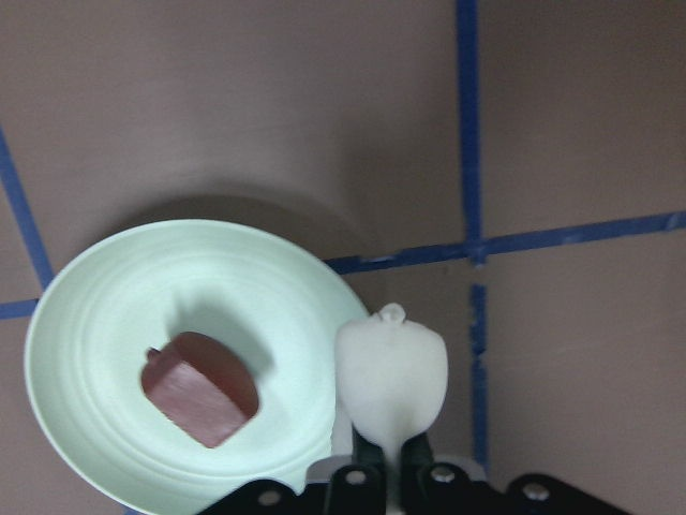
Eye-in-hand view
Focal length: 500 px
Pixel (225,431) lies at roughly 26.0 cm from the camera.
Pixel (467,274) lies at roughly 28.0 cm from the camera.
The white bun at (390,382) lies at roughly 14.8 cm from the camera.
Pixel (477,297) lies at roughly 28.5 cm from the camera.
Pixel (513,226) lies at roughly 27.0 cm from the camera.
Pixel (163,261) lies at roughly 27.0 cm from the camera.
